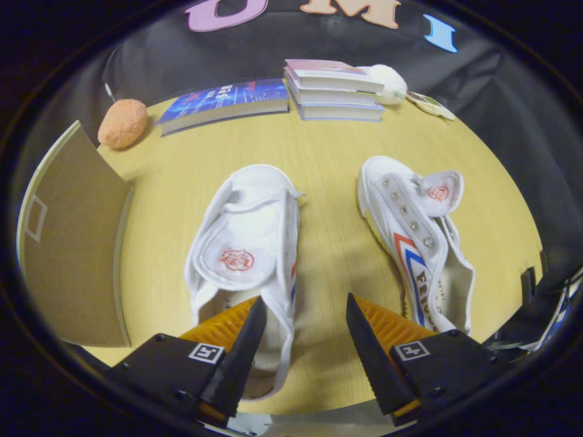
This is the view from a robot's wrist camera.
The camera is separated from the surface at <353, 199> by 9.0 in.
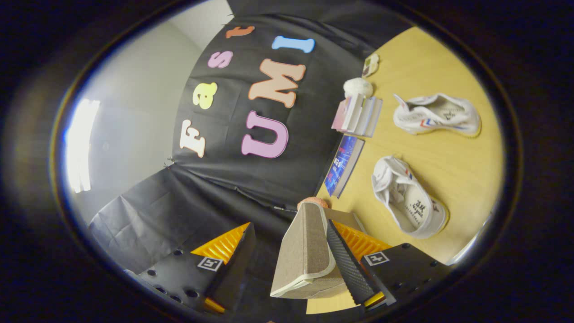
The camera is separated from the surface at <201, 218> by 29.9 in.
